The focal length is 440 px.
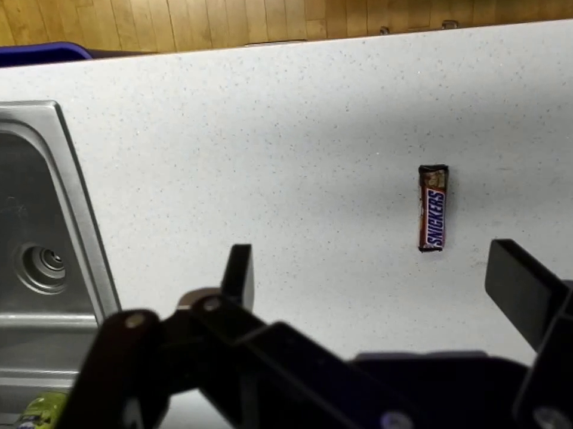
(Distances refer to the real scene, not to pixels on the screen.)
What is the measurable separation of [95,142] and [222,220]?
19.2 centimetres

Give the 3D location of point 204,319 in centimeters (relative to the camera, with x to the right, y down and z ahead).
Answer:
(-2.0, 2.6, 10.7)

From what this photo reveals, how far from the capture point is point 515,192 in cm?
52.5

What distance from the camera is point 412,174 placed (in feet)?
1.744

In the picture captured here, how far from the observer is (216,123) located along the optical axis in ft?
1.754

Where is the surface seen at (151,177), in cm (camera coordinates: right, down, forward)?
(-17.8, -4.9, 57.6)

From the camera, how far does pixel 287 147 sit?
536mm

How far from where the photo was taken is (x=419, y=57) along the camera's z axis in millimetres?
475

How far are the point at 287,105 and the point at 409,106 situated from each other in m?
0.141

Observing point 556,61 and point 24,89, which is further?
point 24,89

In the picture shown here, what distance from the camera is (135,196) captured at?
0.591m

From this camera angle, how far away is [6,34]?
1.399 metres

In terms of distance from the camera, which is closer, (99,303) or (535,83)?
(535,83)

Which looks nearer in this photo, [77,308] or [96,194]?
[96,194]

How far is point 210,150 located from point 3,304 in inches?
24.28

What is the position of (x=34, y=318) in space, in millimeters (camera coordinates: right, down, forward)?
(-495, 205, 860)

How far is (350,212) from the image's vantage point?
1.848 feet

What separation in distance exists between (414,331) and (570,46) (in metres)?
0.404

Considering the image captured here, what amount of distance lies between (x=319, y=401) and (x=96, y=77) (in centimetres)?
55.0

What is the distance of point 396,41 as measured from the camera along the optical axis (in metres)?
0.471

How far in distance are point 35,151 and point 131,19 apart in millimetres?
904

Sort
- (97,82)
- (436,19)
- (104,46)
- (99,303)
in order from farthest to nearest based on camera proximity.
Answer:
(104,46) → (436,19) → (99,303) → (97,82)

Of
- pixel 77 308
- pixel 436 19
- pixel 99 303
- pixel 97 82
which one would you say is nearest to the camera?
pixel 97 82
